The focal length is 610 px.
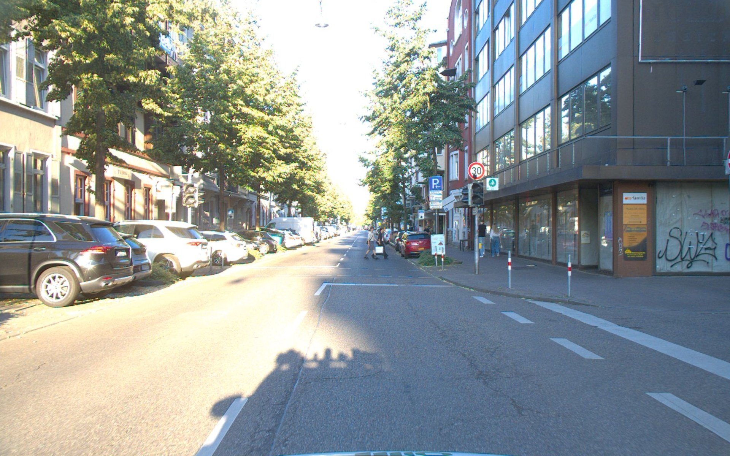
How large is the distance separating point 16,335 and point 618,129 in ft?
52.1

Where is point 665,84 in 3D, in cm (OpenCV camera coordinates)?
(866, -391, 1806)

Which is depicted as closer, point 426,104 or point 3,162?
point 3,162

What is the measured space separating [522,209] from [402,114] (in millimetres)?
7229

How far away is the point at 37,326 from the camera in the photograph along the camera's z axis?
384 inches

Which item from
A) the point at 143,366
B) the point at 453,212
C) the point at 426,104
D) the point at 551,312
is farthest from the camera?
the point at 453,212

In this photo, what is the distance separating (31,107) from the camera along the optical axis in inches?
888

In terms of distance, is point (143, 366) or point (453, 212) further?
point (453, 212)

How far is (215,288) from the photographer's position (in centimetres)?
1640

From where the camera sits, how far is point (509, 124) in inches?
1259

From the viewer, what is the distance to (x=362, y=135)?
31633 mm

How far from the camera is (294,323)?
986cm

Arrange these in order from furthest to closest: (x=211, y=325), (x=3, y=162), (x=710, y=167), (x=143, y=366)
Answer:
(x=3, y=162), (x=710, y=167), (x=211, y=325), (x=143, y=366)

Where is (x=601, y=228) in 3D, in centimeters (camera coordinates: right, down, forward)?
(739, 14, 1966)

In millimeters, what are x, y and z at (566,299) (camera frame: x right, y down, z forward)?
(4430, 1614, 13886)

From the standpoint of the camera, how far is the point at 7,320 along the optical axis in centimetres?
1041

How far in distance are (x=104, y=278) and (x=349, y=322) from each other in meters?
5.53

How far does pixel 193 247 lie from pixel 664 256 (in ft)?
46.8

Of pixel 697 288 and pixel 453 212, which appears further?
pixel 453 212

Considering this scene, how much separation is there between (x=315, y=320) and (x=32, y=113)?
17.9 meters

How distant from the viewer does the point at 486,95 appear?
126 feet

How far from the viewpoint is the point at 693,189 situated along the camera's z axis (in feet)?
59.8

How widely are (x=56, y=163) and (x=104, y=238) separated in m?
14.1
